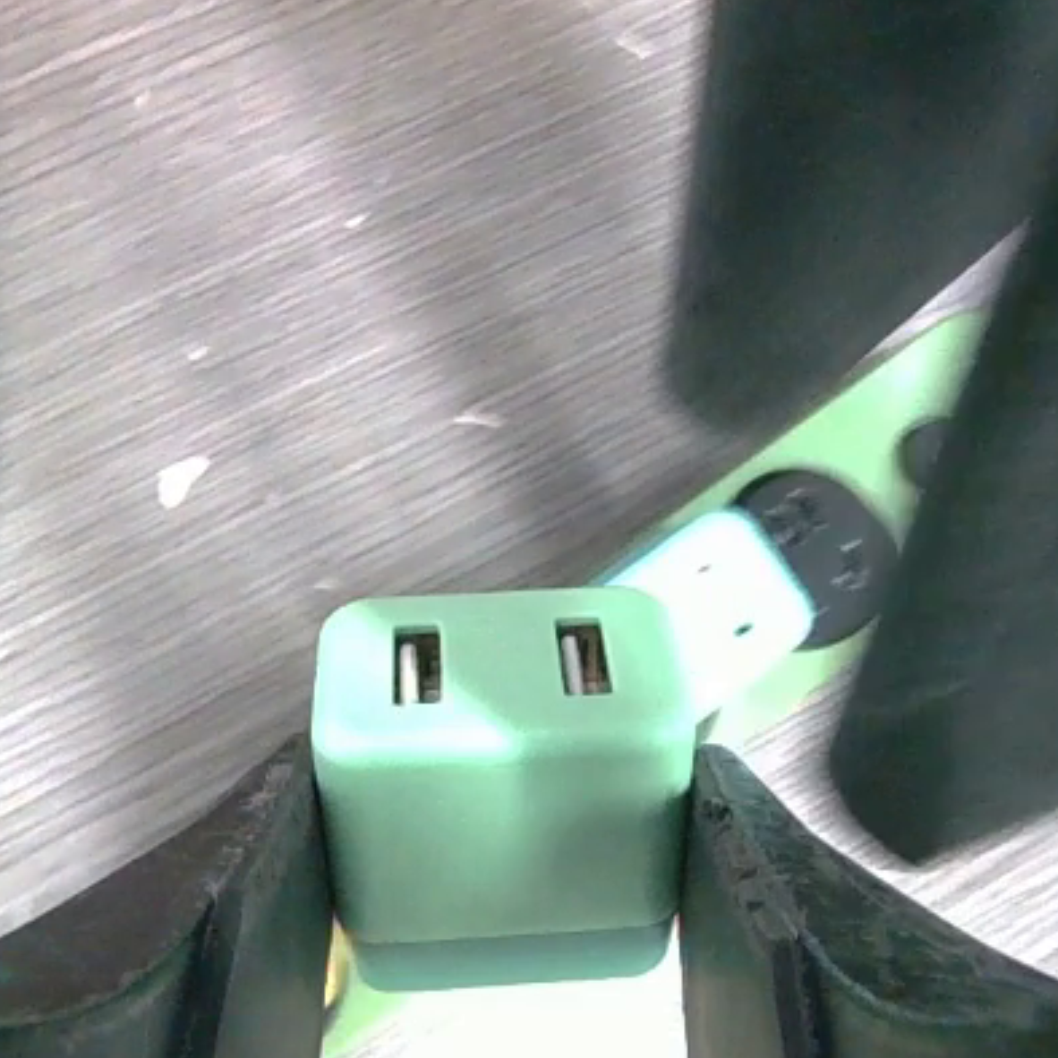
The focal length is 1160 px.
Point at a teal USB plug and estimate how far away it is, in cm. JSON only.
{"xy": [498, 696], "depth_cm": 12.0}
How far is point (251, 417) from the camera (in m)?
0.24
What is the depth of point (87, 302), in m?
0.24
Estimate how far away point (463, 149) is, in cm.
25.6
